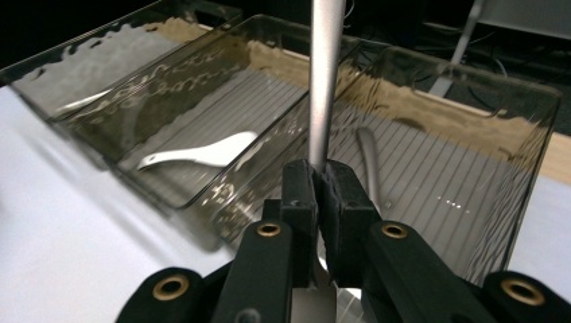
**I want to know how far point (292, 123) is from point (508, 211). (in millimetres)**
about 177 millimetres

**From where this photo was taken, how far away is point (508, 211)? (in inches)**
about 8.1 inches

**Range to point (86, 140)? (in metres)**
about 0.285 metres

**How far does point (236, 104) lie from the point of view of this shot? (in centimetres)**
about 38.1 centimetres

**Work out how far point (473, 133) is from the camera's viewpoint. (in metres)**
about 0.296 metres

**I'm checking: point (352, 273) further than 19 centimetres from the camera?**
no

